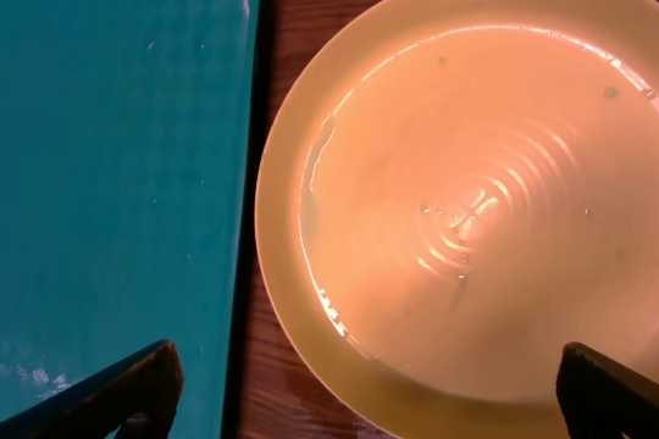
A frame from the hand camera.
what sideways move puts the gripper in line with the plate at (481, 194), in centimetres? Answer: Estimate: 4.7 cm right.
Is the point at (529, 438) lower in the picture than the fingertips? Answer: Yes.
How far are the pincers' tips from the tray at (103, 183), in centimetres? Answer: Around 22.4 cm to the tray at (103, 183).
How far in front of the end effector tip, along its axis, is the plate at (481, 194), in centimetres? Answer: That'd be 8.4 cm.
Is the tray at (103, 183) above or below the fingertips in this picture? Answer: The tray at (103, 183) appears above the fingertips in the picture.
